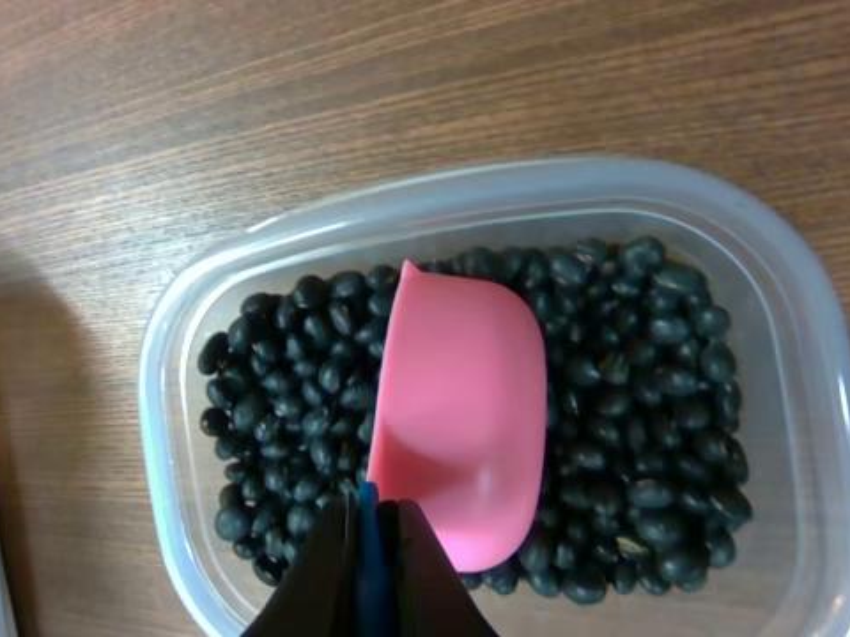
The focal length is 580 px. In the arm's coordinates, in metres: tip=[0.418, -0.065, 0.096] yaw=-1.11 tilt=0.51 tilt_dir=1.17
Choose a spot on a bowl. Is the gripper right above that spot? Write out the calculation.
Bowl: pixel (813, 602)
Going straight down, the gripper lands at: (412, 483)
Gap right in the image ≈ 0.073 m
Gap up in the image ≈ -0.018 m
Image right, in the arm's axes = (cos(yaw), sin(yaw)) = (cos(-1.11), sin(-1.11)) = (0.445, -0.896)
Image up, in the arm's axes = (-sin(yaw), cos(yaw)) = (0.896, 0.445)
Move = gap right · image right + gap up · image up = 0.073 · (0.445, -0.896) + (-0.018) · (0.896, 0.445) = (0.016, -0.073) m
Goal = tip + move = (0.418, -0.065) + (0.016, -0.073) = (0.434, -0.138) m
Length of the move = √(0.016² + (-0.073)²) = 0.075 m
Lined up (within 0.02 m)? 0.075 ≥ 0.02, so no
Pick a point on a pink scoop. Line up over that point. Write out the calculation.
Pink scoop: pixel (459, 409)
Going straight down, the gripper lands at: (412, 483)
Gap right in the image ≈ 0.008 m
Gap up in the image ≈ 0.014 m
Image right, in the arm's axes = (cos(yaw), sin(yaw)) = (cos(-1.11), sin(-1.11)) = (0.445, -0.896)
Image up, in the arm's axes = (-sin(yaw), cos(yaw)) = (0.896, 0.445)
Move = gap right · image right + gap up · image up = 0.008 · (0.445, -0.896) + 0.014 · (0.896, 0.445) = (0.016, -0.001) m
Goal = tip + move = (0.418, -0.065) + (0.016, -0.001) = (0.434, -0.066) m
Length of the move = √(0.016² + (-0.001)²) = 0.016 m
Lined up already (within 0.02 m)? 0.016 < 0.02, so yes
